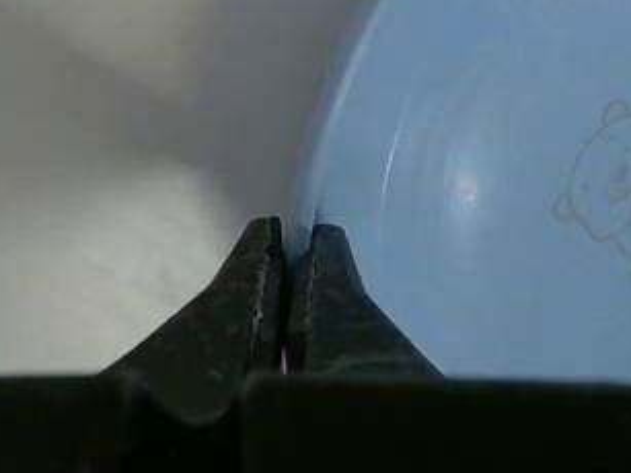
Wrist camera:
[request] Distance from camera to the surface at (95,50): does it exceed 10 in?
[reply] no
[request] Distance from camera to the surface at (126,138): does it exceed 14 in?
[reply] no
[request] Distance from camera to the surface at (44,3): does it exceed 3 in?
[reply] yes
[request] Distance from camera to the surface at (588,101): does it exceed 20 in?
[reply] no
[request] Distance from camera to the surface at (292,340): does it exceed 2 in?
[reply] yes
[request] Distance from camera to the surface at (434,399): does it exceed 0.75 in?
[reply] yes
